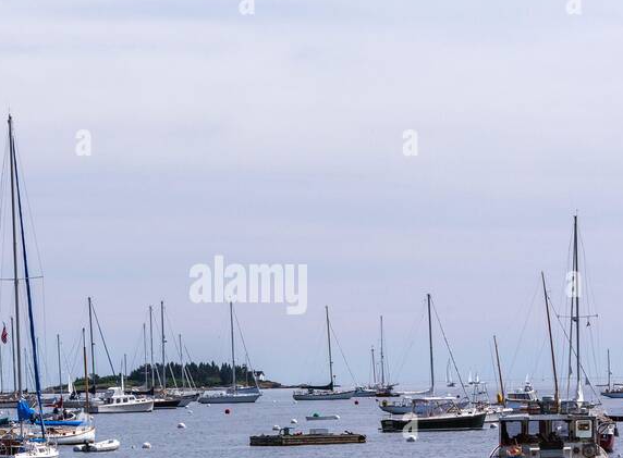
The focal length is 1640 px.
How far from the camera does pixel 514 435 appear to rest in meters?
70.6

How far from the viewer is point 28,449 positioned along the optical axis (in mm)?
74371

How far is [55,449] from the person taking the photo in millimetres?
74973

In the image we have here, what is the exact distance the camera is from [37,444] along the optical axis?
249 feet
